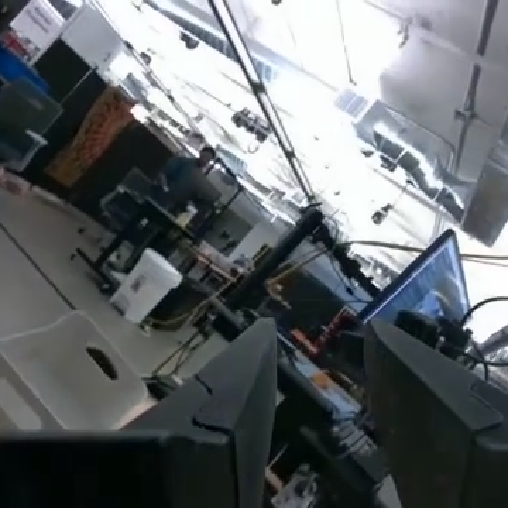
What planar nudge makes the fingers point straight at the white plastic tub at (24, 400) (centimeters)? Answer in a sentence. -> In its own frame, the gripper should go toward the white plastic tub at (24, 400) by 22.9 cm to the left and 19.0 cm down.
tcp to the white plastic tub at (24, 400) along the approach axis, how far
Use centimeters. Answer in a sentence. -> The approach depth from the fingertips to the white plastic tub at (24, 400) is about 22.4 cm.
